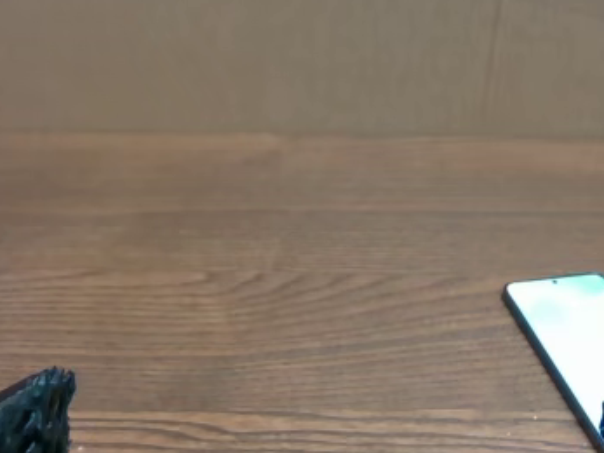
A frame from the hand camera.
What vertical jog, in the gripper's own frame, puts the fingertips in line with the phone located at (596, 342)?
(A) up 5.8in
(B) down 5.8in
B
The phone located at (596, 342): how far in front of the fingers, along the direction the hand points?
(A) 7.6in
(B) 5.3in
A
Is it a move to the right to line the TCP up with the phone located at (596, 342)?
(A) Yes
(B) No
A
